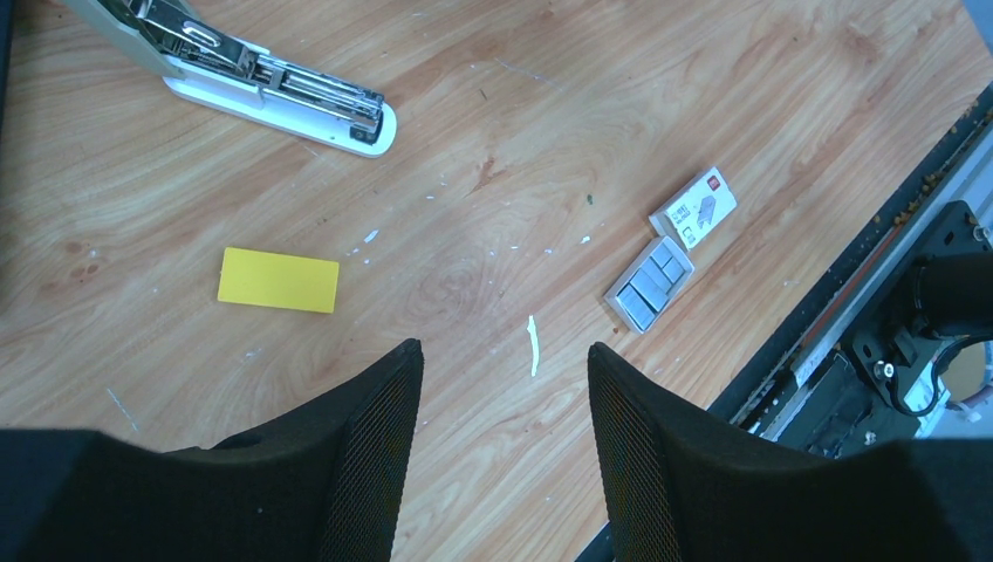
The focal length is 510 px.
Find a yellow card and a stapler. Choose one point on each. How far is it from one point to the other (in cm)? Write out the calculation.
Yellow card: pixel (267, 280), depth ≈ 23.0 cm
Stapler: pixel (221, 73), depth ≈ 21.4 cm
Gap in the image plane ≈ 8.9 cm
Depth gap = 23.0 - 21.4 = 1.6 cm
Straight-line distance = sqrt(gap in the image plane^2 + depth gap^2) = sqrt(8.9^2 + 1.6^2) = 9.0 cm
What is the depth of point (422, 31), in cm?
28.0
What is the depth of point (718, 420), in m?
0.084
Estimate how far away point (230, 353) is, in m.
0.233
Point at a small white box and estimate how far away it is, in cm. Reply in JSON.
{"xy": [687, 217], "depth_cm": 31.4}
